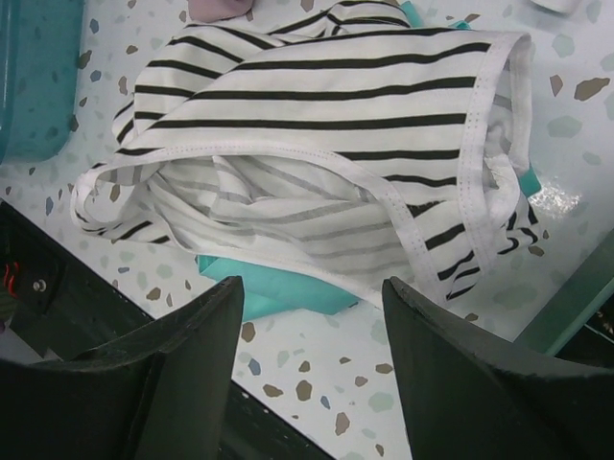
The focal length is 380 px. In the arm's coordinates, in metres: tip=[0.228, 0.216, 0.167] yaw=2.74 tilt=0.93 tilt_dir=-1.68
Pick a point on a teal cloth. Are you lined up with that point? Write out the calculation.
Teal cloth: at (273, 291)
Spot straight below the gripper: (366, 264)
Gap right in the image ≈ -0.080 m
Gap up in the image ≈ -0.025 m
Image right, in the arm's axes = (cos(yaw), sin(yaw)) = (cos(2.74), sin(2.74)) = (-0.920, 0.391)
Image up, in the arm's axes = (-sin(yaw), cos(yaw)) = (-0.391, -0.920)
Move = gap right × image right + gap up × image up = -0.080 × (-0.920, 0.391) + (-0.025) × (-0.391, -0.920) = (0.083, -0.008) m
New position = tip + move = (0.228, 0.216) + (0.083, -0.008) = (0.311, 0.208) m
Length of the move = √(0.083² + (-0.008)²) = 0.083 m
Lined up (within 0.02 m)? 0.083 ≥ 0.02, so no
